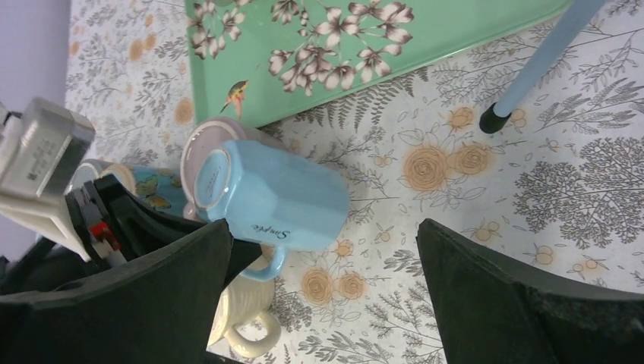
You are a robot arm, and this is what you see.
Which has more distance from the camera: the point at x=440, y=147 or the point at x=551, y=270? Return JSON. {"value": "point at x=440, y=147"}
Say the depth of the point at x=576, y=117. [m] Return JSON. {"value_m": 0.258}
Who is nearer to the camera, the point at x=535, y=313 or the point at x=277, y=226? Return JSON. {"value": "point at x=535, y=313"}
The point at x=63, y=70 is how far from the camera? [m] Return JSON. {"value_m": 0.720}
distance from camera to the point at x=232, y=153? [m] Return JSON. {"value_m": 0.227}
